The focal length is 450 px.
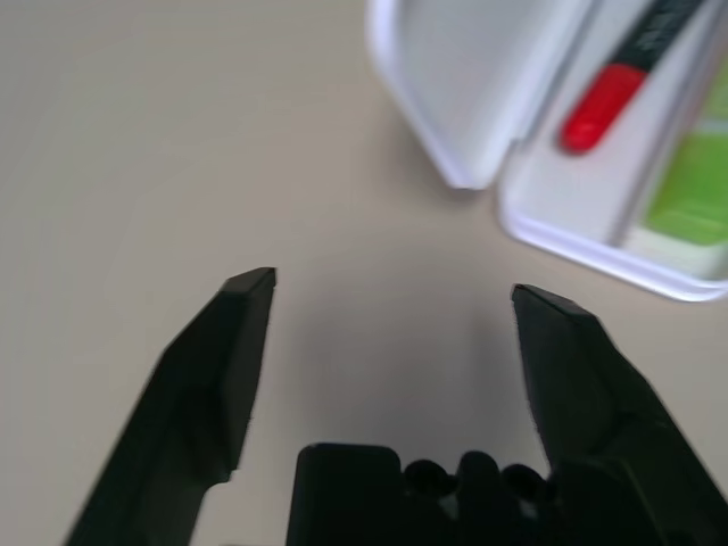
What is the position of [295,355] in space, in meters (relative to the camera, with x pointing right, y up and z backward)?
(-0.029, -0.034, -0.190)

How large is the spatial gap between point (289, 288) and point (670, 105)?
16.9 centimetres

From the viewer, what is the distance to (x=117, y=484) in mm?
64

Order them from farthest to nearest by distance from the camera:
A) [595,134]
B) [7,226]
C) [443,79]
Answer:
[7,226] → [595,134] → [443,79]

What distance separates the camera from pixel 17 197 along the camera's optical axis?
0.901 feet

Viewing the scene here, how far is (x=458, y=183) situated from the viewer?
158mm

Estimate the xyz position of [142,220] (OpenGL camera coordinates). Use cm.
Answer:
(-11.7, 2.9, -23.7)

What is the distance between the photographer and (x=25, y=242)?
26.1cm

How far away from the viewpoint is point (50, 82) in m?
0.297

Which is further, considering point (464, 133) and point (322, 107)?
point (322, 107)

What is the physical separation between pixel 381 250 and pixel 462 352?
5.4 cm

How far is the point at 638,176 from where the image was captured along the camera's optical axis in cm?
16.7

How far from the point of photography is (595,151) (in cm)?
17.4

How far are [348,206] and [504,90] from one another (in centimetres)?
7.9

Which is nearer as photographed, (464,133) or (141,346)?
(464,133)

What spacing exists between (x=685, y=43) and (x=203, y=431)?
0.217 meters

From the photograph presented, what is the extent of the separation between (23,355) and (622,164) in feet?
0.986

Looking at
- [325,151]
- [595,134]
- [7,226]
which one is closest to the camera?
[595,134]

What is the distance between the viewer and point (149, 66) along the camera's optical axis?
27.0 cm

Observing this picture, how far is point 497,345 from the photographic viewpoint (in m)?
0.168

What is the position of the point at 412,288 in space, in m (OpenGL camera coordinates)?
(0.020, -0.006, -0.184)

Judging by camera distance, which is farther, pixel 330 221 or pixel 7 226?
pixel 7 226

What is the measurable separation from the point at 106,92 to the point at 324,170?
0.553 feet
